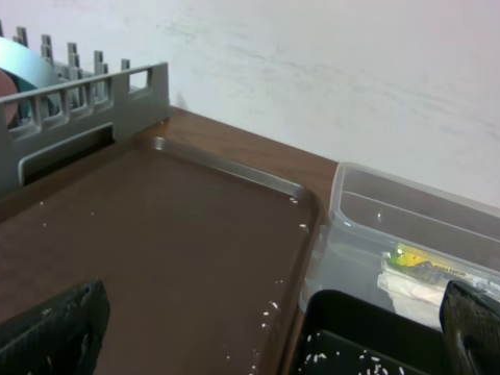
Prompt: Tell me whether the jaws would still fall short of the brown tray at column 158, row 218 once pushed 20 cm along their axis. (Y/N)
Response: Y

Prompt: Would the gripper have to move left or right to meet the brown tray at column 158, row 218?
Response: Left

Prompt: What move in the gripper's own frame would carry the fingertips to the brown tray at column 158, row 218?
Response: Left: 12.5 cm, down: 11.7 cm, forward: 25.4 cm

